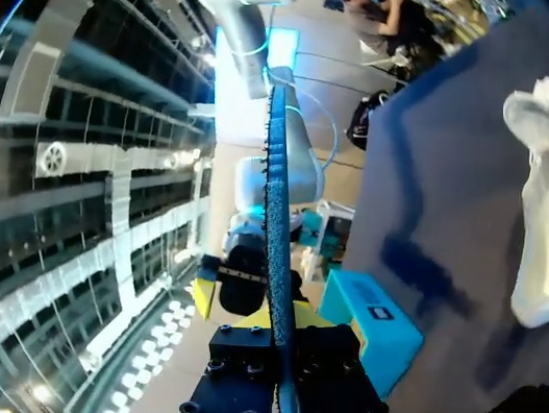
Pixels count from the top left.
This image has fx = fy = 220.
Need depth of the spot at <110, 293> from the camera. Give it in cm. Roughly is fine. Say it as you would aloud.
Three hundred ninety centimetres

How far is the spot at <127, 349> beyond the spot at <258, 68> as seen from the camera? Give it in cm. Roughly is fine. Say it as you would aloud.
Three hundred nineteen centimetres

Let me know how far beyond the spot at <339, 241> the spot at <118, 259> sits along the viewing direction. Give it in cm. Roughly is fine. Say it as you would aloud.
One hundred ninety-seven centimetres

What's the camera's distance to the spot at <165, 306>? Give it in cm. Roughly is fine. Say it as you would aloud.
Five hundred forty-eight centimetres

